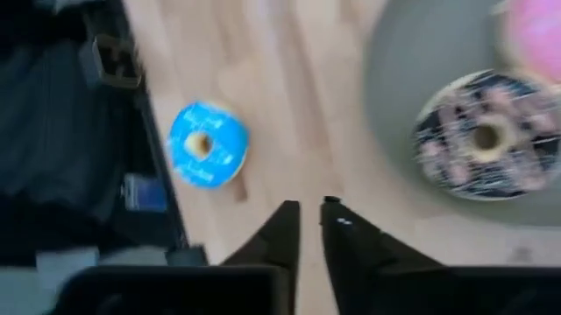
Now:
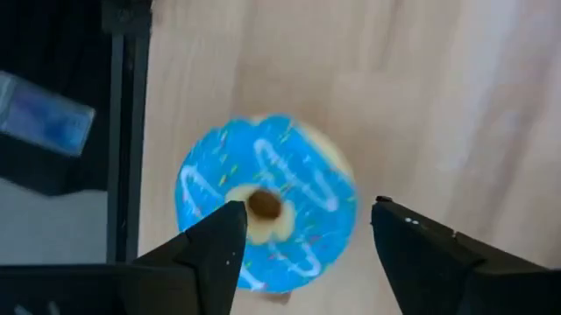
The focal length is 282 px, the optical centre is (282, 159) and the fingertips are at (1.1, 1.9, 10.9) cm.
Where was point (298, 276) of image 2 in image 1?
[223, 165]
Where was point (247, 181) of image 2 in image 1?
[190, 131]
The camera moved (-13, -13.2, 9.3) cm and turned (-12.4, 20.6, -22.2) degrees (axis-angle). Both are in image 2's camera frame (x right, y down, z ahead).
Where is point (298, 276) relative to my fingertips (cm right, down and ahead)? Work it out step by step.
In image 1: (223, 165)
Lens distortion: small
Corrected for the turn = (223, 165) rotated by (12.4, -20.6, 22.2) degrees = (117, 51)
Shift in y = 51 - 276 = -225 px
Pixels from centre = 51 - 159 = -108 px
Depth = (focal length × move down - pixels from centre × move ahead) / shift = (282 × (-13.2) - (-108) × 9.3) / (-225) = (-3722.4 - (-1004.4)) / (-225) = -2718 / (-225) = 12.1 cm
Right of the camera = (x - centre x) × depth / focal length = (298 - 282) × 12.1 / 282 = 0.7 cm
Down from the camera = (y - centre y) × depth / focal length = (276 - 159) × 12.1 / 282 = 5.0 cm
From the fingertips = (right, down, depth) - fingertips = (0.7, 5.0, 12.1) - (1.1, 1.9, 10.9) = (-0.4, 3.1, 1.2) cm
Between the fingers? no
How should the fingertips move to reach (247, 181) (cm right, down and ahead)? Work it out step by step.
In image 1: (190, 131)
Lens distortion: small
Corrected for the turn = (190, 131) rotated by (12.4, -20.6, 22.2) degrees = (85, -12)
Shift in y = -12 - 181 = -193 px
Pixels from centre = -12 - 159 = -171 px
Depth = (focal length × move down - pixels from centre × move ahead) / shift = (282 × (-13.2) - (-171) × 9.3) / (-193) = (-3722.4 - (-1590.3)) / (-193) = -2132.1 / (-193) = 11.0 cm
Right of the camera = (x - centre x) × depth / focal length = (247 - 282) × 11.0 / 282 = -1.4 cm
Down from the camera = (y - centre y) × depth / focal length = (181 - 159) × 11.0 / 282 = 0.9 cm
From the fingertips = (right, down, depth) - fingertips = (-1.4, 0.9, 11.0) - (1.1, 1.9, 10.9) = (-2.5, -1.0, 0.1) cm
Between the fingers? maybe
